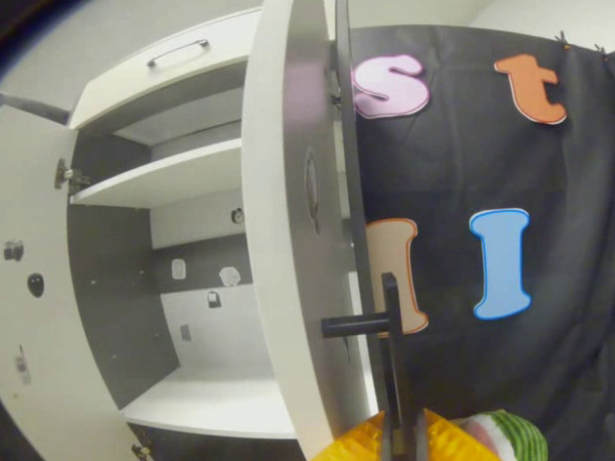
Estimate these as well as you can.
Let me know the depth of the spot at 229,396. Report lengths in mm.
~539mm
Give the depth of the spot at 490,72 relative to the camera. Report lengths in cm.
~62.7cm
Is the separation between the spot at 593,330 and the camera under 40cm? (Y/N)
N
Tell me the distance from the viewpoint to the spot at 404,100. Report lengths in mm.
~685mm
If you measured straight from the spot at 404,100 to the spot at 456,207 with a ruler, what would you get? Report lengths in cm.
~32.9cm
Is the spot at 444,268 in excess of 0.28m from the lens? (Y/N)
Y
